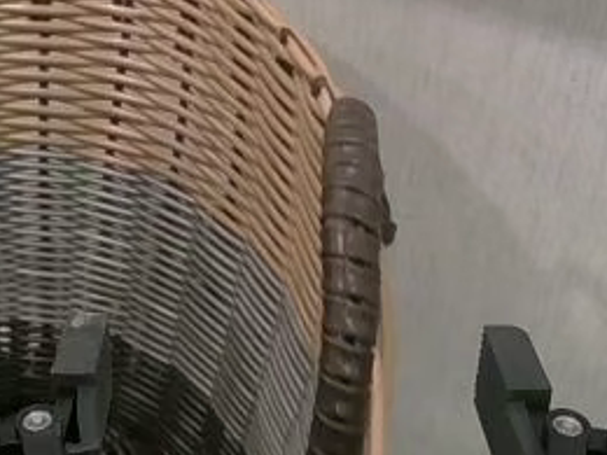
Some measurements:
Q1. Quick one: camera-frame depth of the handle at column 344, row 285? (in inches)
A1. 7.4 inches

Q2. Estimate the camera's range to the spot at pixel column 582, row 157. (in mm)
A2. 506 millimetres

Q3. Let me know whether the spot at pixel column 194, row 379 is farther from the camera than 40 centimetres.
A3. Yes

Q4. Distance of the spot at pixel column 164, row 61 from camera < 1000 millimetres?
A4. Yes

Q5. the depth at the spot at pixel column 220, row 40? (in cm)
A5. 41.3 centimetres

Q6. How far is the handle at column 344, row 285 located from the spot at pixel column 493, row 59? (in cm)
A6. 33.3 centimetres

